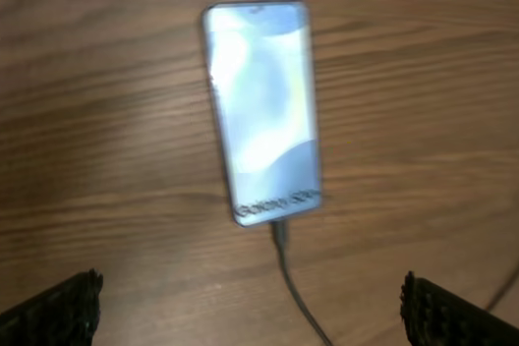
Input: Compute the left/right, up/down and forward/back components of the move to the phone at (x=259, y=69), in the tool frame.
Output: right: 0.005m, then up: 0.042m, then forward: 0.165m
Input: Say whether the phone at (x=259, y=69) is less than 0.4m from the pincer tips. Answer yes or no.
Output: yes
